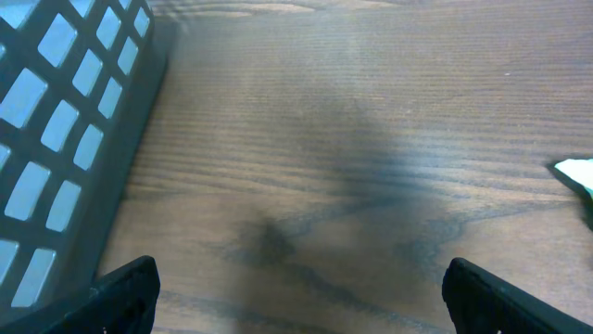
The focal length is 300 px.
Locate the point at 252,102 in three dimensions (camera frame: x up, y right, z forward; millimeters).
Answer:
(50, -35, 231)

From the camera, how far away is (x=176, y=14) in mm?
291

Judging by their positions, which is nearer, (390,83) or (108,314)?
(108,314)

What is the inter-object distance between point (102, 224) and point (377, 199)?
0.572ft

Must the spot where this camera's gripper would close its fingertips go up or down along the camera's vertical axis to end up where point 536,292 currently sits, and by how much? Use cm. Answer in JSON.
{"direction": "down", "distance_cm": 3.1}

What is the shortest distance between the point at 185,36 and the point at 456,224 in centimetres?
26.8

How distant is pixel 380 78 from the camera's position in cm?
22.6

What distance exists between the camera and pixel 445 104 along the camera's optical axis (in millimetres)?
209

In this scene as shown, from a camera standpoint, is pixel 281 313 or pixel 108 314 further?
pixel 281 313

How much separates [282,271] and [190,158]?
10.4 centimetres

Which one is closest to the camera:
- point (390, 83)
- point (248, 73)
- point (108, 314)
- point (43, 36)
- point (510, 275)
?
point (108, 314)

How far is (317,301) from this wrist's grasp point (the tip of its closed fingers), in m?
0.082

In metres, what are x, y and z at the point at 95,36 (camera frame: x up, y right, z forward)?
(0.075, -0.116, 0.171)

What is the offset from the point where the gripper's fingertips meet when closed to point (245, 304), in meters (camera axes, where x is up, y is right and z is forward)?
(-0.044, -0.029, 0.074)

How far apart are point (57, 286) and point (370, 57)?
249 mm

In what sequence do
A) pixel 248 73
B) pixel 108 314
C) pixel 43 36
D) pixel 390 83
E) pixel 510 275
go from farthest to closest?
pixel 248 73
pixel 390 83
pixel 510 275
pixel 43 36
pixel 108 314

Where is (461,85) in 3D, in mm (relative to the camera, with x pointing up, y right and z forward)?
(58, 117, 214)

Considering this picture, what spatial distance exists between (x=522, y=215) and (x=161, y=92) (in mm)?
269

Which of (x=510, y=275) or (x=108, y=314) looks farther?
(x=510, y=275)

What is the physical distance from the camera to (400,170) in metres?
0.192

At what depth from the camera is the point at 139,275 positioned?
9.3 cm

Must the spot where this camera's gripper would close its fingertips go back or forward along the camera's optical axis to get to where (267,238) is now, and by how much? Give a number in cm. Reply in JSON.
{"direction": "forward", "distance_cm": 8.9}

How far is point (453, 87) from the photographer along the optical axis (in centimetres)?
21.4

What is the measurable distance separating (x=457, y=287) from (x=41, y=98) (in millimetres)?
188

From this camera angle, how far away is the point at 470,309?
8.1 cm

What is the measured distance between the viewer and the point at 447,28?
0.239 metres

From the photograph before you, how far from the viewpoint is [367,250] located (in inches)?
6.85
